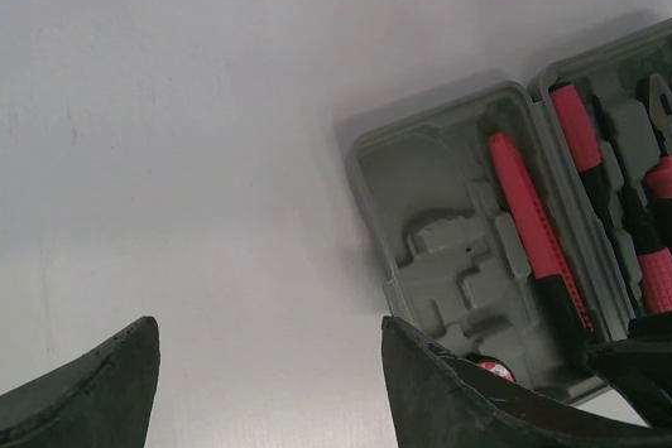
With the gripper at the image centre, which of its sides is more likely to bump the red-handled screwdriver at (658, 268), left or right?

Right

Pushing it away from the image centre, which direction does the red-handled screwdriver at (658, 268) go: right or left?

Right

